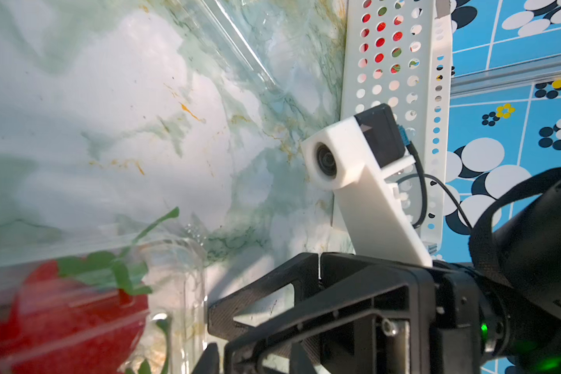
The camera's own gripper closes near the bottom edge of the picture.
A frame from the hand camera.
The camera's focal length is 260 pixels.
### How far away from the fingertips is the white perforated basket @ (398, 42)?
Measured at the fingertips, my distance to the white perforated basket is 0.289 m.

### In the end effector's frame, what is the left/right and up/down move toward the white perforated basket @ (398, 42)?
To line the gripper up with the white perforated basket @ (398, 42) in its own frame, it should move 0.142 m right and 0.108 m up.

